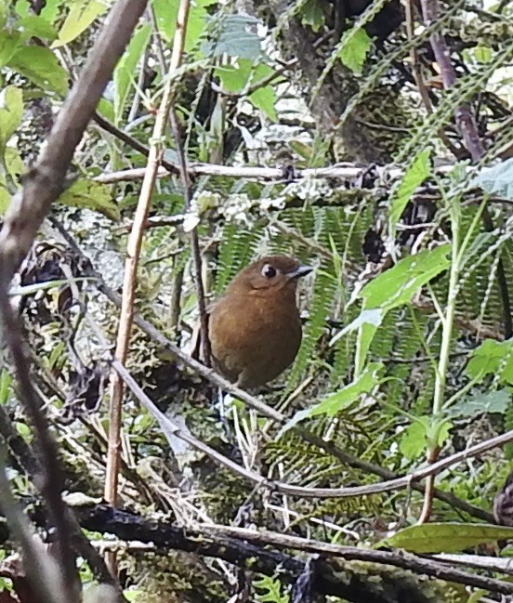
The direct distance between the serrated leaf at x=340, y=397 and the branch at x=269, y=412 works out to 13.5 cm.
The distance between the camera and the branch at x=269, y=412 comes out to 91.9 cm.
